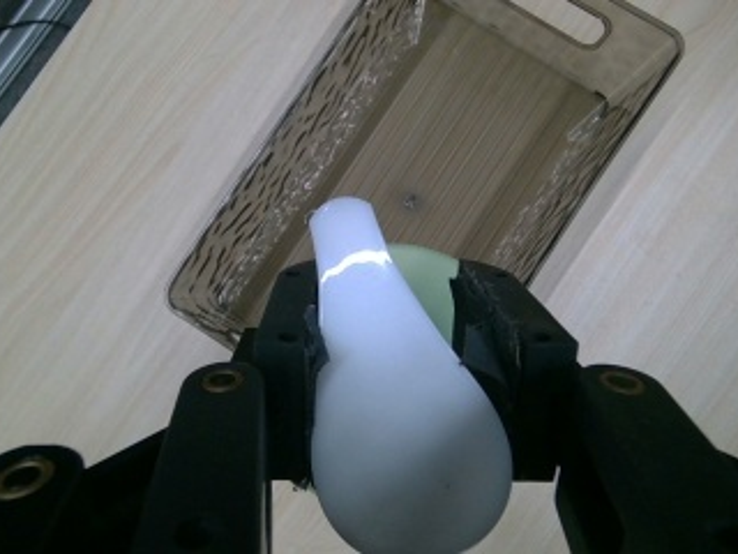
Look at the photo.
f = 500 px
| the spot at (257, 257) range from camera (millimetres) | 334 |
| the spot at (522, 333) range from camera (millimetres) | 81 |
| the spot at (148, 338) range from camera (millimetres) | 332 |
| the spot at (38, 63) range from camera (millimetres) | 999 |
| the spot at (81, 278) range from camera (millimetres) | 336 |
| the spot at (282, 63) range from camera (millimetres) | 342 |
